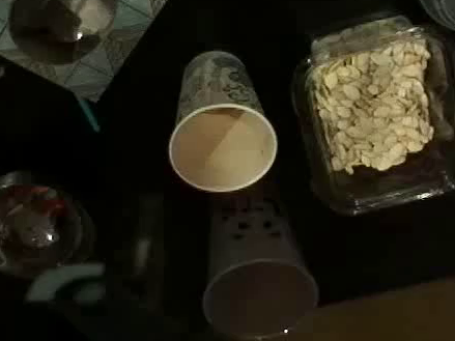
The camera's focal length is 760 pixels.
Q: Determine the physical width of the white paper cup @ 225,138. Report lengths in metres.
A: 0.082
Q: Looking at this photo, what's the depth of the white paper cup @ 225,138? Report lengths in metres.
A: 0.639
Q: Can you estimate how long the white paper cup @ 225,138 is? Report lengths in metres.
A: 0.121
